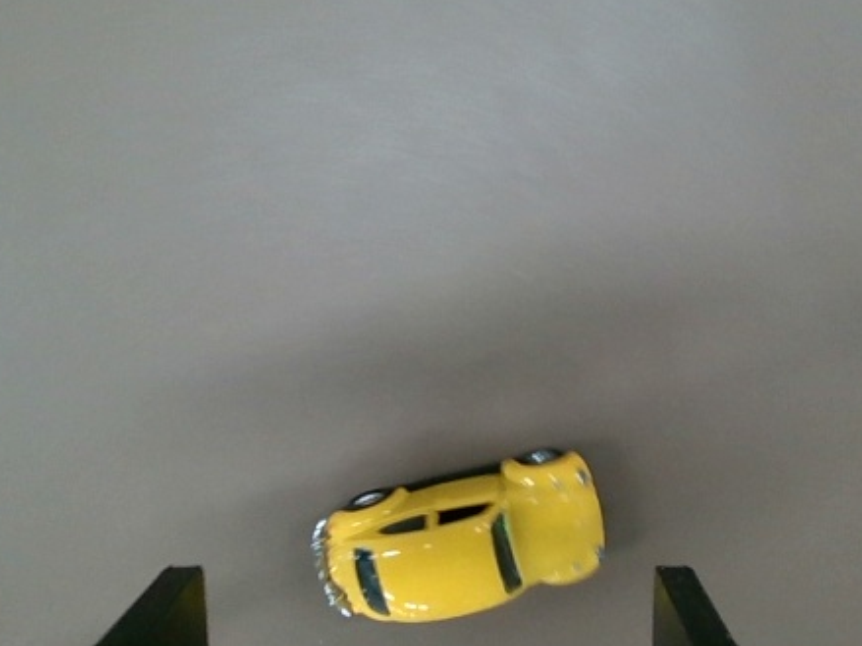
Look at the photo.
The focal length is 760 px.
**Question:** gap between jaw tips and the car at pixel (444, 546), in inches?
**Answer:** I estimate 4.1 inches.

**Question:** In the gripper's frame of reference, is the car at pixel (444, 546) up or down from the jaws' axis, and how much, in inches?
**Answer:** You'd move 1.3 inches down.

